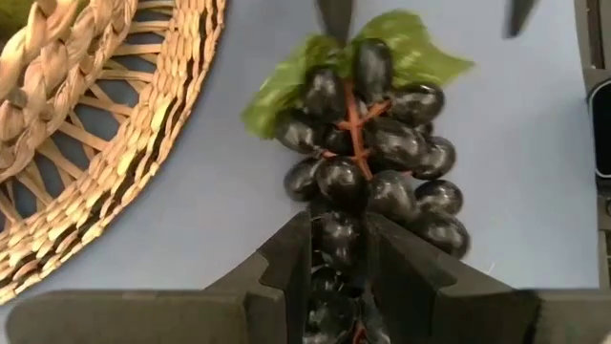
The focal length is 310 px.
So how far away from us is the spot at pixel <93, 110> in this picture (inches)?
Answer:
6.5 in
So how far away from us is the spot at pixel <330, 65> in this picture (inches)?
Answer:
4.7 in
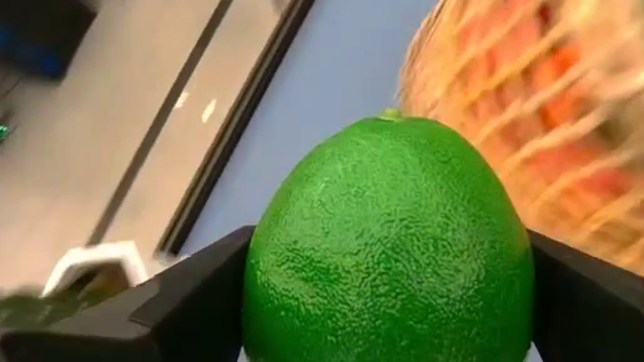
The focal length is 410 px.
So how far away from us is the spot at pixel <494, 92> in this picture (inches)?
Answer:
9.0 in
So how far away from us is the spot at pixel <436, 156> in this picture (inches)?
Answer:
3.1 in
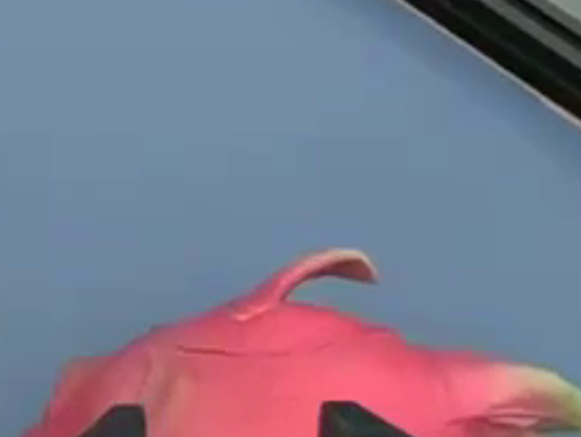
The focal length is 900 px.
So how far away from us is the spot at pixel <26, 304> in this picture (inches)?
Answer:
10.3 in
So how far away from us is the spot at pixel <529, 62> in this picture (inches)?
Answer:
13.7 in
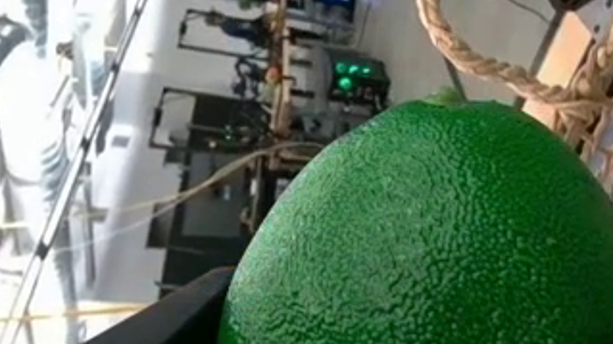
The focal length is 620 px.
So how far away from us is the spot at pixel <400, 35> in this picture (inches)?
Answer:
187.2 in
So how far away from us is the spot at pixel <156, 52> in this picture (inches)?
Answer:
201.8 in
